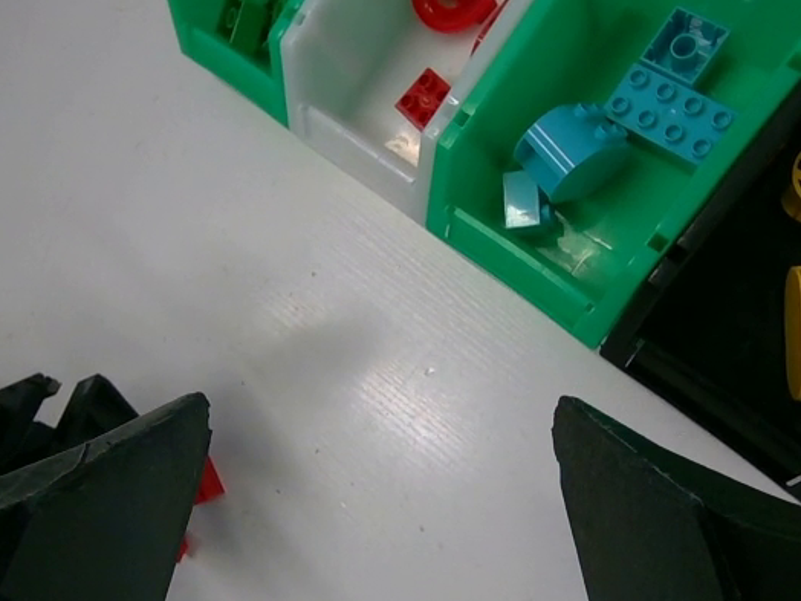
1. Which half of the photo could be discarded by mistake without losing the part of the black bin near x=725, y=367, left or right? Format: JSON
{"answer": "left"}
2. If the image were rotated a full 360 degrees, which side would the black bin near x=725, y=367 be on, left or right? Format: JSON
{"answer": "right"}
